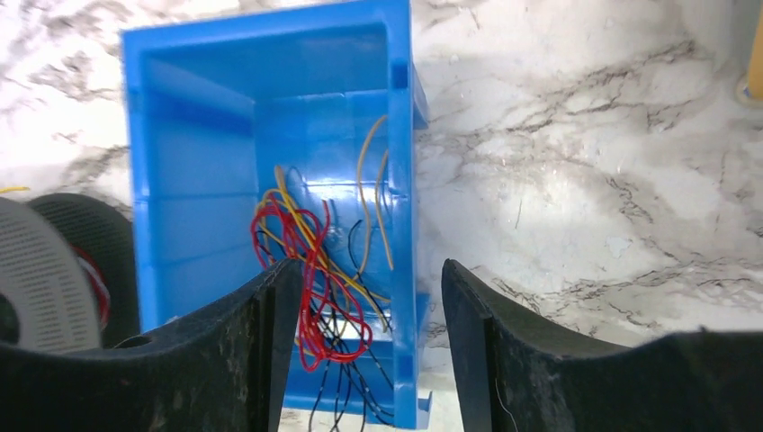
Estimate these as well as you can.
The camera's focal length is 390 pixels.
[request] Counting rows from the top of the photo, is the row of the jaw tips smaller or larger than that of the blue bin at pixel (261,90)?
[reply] Larger.
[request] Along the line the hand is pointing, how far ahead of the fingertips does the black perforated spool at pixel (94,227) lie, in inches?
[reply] 5.0 in.
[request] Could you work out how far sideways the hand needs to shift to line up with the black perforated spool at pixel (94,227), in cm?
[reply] Left: 24.3 cm.
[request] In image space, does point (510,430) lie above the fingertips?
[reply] No.
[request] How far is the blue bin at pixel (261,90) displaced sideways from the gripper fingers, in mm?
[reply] Left: 82 mm.
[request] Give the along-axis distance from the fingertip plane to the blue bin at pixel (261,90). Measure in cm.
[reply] 16.7 cm.
